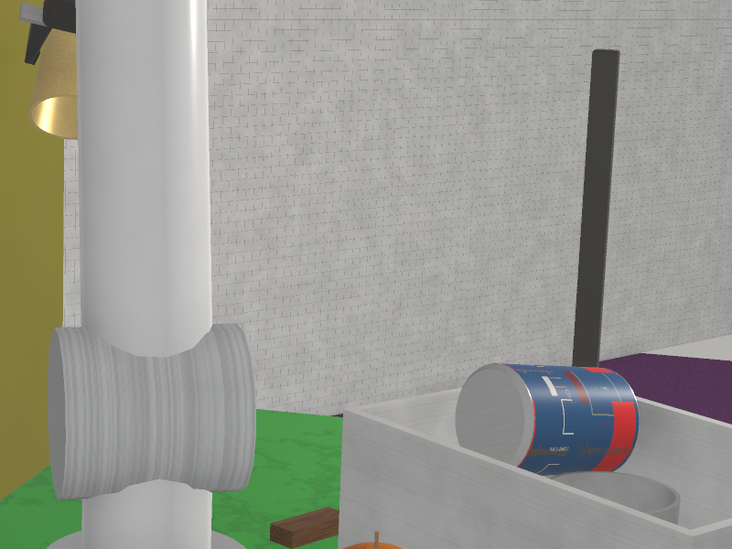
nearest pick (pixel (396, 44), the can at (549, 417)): The can at (549, 417)
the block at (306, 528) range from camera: 1.24m
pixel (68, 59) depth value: 1.41m
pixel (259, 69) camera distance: 4.48m
